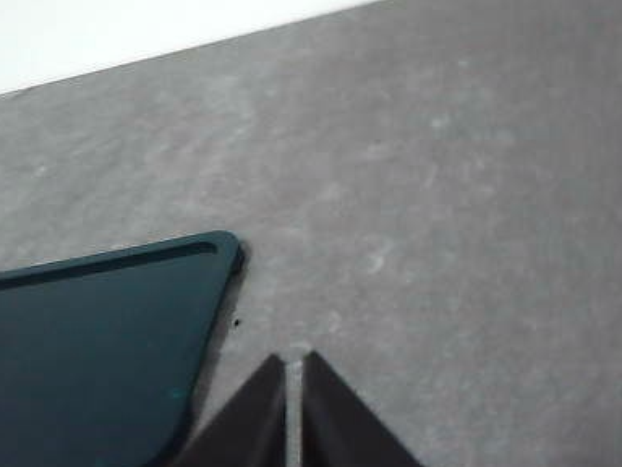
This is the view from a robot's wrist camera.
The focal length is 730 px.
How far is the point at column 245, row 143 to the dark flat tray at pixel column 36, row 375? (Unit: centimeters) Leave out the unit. 22.5
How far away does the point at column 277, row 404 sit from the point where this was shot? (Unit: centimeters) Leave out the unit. 10.4
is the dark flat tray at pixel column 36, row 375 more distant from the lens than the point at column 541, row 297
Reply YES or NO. YES
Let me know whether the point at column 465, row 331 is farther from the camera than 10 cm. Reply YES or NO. YES
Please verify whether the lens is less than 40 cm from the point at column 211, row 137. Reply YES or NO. NO
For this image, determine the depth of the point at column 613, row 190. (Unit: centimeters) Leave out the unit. 35.0
